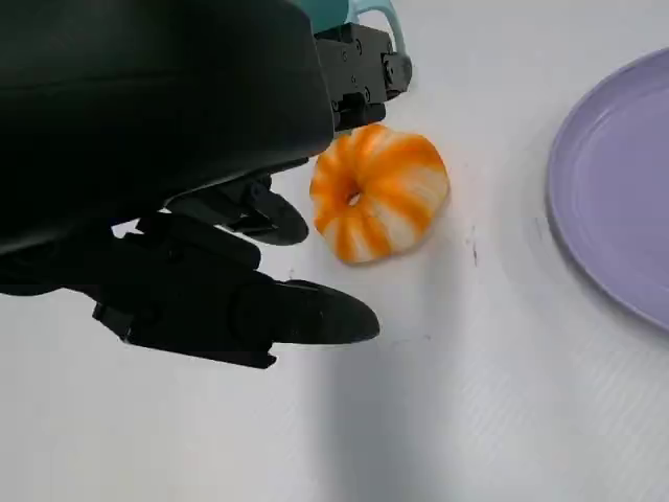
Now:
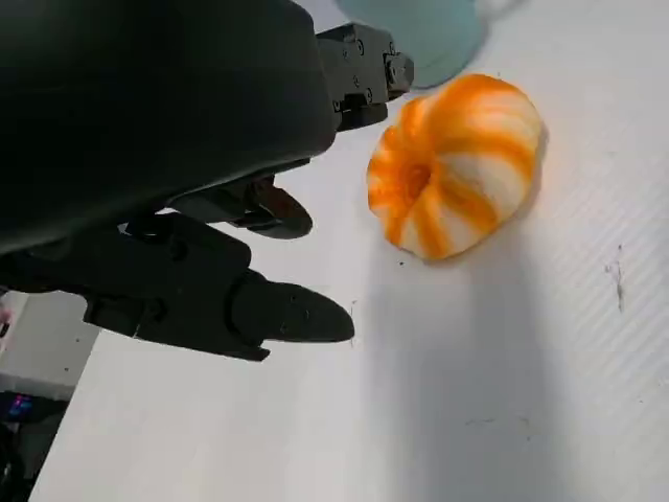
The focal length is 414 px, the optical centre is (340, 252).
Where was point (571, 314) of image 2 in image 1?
[447, 277]
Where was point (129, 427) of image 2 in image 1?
[60, 409]
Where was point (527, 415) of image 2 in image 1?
[426, 341]
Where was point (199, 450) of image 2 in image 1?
[160, 412]
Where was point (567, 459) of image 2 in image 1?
[450, 362]
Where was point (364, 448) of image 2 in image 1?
[318, 380]
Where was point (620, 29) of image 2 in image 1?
[467, 79]
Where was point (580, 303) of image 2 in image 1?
[452, 270]
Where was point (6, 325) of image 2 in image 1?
out of view
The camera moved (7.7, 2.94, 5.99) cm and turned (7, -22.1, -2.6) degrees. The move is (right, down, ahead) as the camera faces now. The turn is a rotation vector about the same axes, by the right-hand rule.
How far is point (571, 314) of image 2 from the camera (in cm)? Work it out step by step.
Same point in image 1: (447, 277)
Lens distortion: small
Corrected for the turn = (447, 277) rotated by (-7, 22.1, 2.6) degrees = (649, 350)
Shift in x = 649 − 571 = 78 px
Pixels from centre = 649 − 340 = 309 px
Depth = (focal length × move right − pixels from centre × move ahead) / shift = (414 × 7.7 − 309 × 5.99) / 78 = (3187.8 − 1850.91) / 78 = 1336.89 / 78 = 17.1 cm
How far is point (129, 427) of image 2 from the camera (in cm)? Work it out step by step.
Same point in image 1: (60, 409)
Lens distortion: small
Corrected for the turn = (60, 409) rotated by (-7, 22.1, 2.6) degrees = (238, 431)
Shift in x = 238 − 129 = 109 px
Pixels from centre = 238 − 340 = -102 px
Depth = (focal length × move right − pixels from centre × move ahead) / shift = (414 × 7.7 − (-102) × 5.99) / 109 = (3187.8 − (-610.98)) / 109 = 3798.78 / 109 = 34.9 cm
